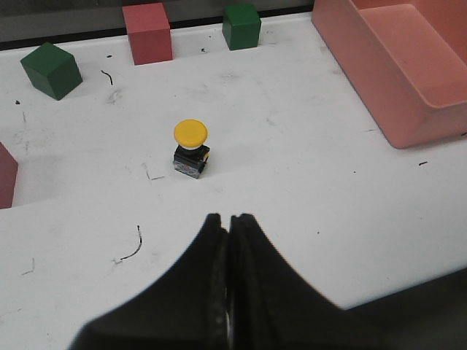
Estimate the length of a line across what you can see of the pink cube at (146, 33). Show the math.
Physical span ≈ 5.7 cm
Edge pixels: (128, 36), (169, 30)
Span in the image = √((169 - 128)² + (36 - 30)²) = 41 px
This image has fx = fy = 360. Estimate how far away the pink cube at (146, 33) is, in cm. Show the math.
Distance from the camera = focal length · physical span / span in the image = 360 · 5.7 / 41 = 50.0 cm
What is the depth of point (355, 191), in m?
0.458
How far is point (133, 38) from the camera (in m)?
0.506
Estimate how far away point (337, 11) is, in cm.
54.4
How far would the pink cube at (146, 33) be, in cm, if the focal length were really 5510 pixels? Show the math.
Distance from the camera = focal length · physical span / span in the image = 5510 · 5.7 / 41 = 766.0 cm
